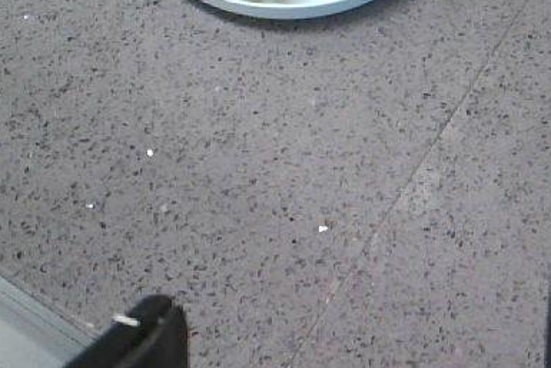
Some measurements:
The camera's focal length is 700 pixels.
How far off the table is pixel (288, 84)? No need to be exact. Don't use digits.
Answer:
Zero centimetres.
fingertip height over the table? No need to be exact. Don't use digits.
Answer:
Seventeen centimetres.
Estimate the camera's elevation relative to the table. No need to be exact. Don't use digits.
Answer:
Twenty-eight centimetres.
